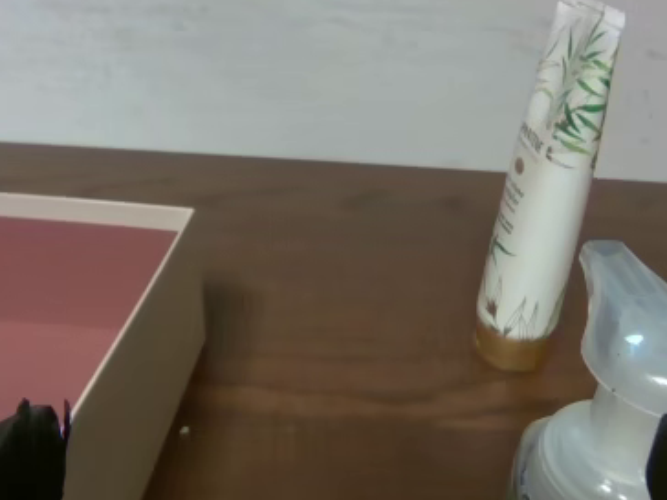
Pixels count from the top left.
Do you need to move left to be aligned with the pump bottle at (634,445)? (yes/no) No
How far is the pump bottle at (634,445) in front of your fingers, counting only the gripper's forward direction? 1.2 inches
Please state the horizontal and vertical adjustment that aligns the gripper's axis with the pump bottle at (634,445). Right by 2.5 inches, then down by 1.1 inches
